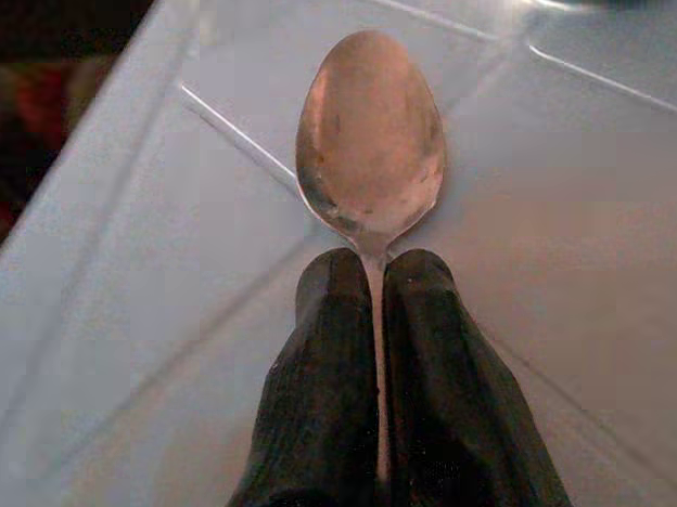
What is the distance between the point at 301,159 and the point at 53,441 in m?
0.088

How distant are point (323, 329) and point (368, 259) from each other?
47 mm

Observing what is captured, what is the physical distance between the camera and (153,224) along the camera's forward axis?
13.0cm

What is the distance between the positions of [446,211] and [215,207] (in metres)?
0.067

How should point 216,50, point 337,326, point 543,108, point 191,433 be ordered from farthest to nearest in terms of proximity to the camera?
point 216,50 → point 543,108 → point 191,433 → point 337,326

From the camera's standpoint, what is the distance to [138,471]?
0.294 feet

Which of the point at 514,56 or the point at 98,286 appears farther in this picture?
the point at 514,56

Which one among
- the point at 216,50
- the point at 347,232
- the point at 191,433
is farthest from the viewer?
the point at 216,50

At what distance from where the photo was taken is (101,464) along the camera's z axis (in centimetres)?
9.1

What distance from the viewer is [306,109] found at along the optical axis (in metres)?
0.125

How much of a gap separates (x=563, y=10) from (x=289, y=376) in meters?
0.202

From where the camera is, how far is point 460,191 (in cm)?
11.9

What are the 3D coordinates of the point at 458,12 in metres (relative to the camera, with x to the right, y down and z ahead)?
(0.053, -0.107, 0.193)

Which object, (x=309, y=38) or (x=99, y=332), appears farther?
(x=309, y=38)

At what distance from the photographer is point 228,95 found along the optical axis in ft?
0.502

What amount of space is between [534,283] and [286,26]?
0.509 ft

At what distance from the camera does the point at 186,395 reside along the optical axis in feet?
0.321

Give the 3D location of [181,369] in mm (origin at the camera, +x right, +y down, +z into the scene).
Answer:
(-36, 27, 102)

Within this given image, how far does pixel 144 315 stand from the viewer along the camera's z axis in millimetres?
111

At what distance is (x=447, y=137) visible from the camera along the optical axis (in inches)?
5.13

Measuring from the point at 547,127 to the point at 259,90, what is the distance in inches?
3.79

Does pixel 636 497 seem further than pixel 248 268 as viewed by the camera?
No

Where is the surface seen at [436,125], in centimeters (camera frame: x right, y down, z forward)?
(2.9, -3.8, 12.8)
